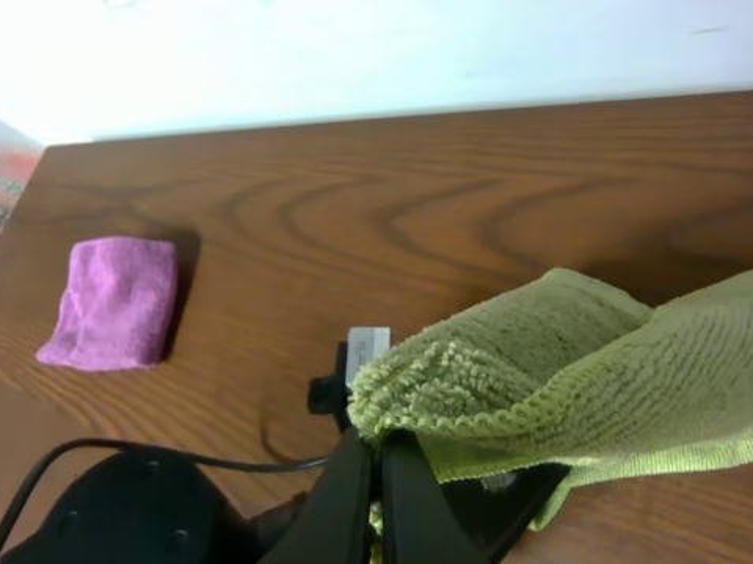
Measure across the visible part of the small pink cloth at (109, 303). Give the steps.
True size: about 12.9 cm
Endpoints: (96, 370), (123, 238)
Size in pixels = sqrt((123 - 96)^2 + (370 - 238)^2) = 135 px
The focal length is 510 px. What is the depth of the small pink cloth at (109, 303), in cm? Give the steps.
Distance = focal length * true size / size in pixels = 510 * 12.9 / 135 = 48.7 cm
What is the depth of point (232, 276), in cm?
48.2
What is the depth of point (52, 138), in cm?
93.6
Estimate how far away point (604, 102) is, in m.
0.358
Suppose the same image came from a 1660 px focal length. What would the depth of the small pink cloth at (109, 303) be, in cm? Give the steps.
Distance = focal length * true size / size in pixels = 1660 * 12.9 / 135 = 158.6 cm
